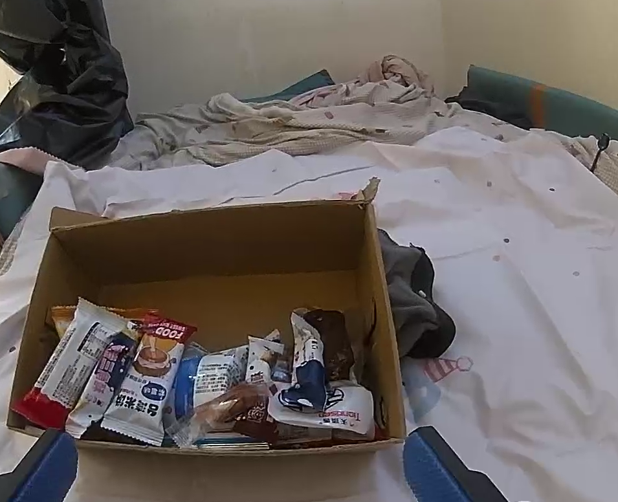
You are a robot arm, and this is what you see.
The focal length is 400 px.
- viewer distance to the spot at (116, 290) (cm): 38
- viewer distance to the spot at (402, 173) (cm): 77
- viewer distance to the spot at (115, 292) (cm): 38
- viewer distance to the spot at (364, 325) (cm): 34
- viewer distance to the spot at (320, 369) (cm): 26
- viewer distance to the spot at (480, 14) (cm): 138
